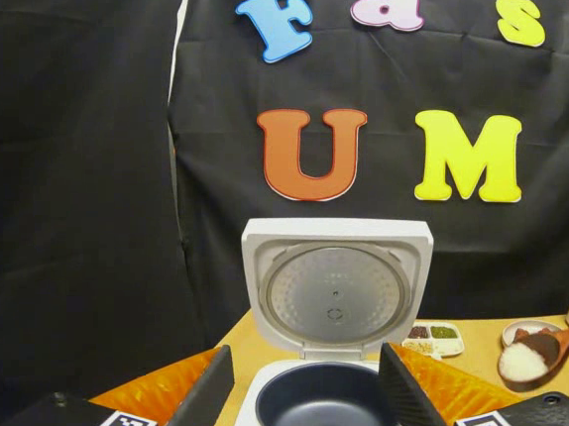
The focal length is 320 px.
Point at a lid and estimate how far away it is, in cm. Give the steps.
Location: (335, 269)
Endpoints: (248, 289), (421, 289)
Size in pixels = 421 - 248 = 173 px
Physical size ~ 21.5 cm
Distance from the camera = focal length * physical size / size in pixels = 320 * 21.5 / 173 = 39.8 cm
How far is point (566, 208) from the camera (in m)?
0.74
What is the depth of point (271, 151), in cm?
86.8
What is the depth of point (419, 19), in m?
0.73
